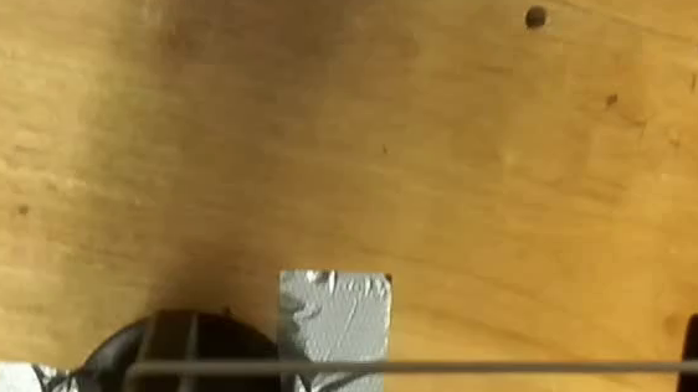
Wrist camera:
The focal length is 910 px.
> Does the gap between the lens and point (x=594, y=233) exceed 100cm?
no
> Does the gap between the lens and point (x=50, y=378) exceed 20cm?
yes
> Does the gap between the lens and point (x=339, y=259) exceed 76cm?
no
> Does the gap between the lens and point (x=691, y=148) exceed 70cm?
no
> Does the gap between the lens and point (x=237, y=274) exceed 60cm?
no
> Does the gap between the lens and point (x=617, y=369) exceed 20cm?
yes
